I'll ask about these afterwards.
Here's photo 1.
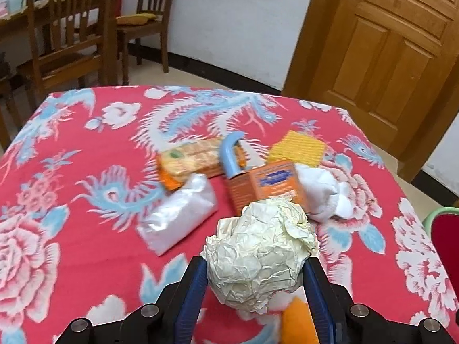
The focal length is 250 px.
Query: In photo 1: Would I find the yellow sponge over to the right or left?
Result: Right.
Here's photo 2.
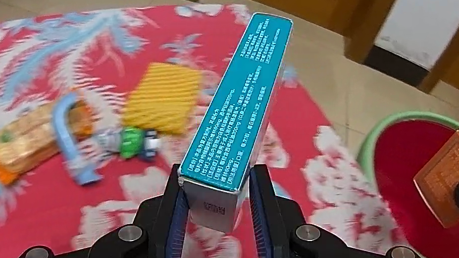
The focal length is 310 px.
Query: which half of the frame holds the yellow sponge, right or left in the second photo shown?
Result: Left.
